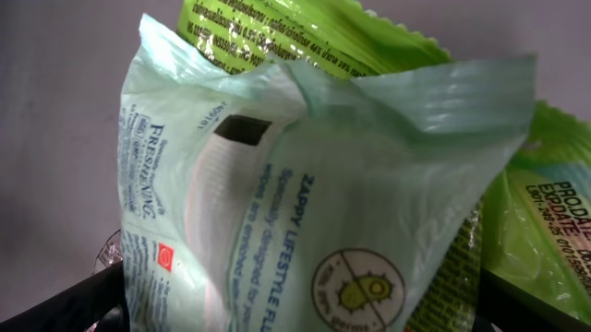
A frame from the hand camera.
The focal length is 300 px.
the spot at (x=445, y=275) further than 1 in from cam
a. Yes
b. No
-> a
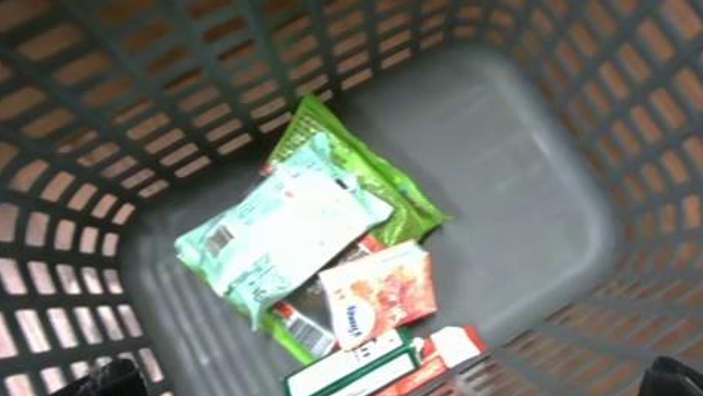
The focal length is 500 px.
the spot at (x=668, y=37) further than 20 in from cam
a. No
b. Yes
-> a
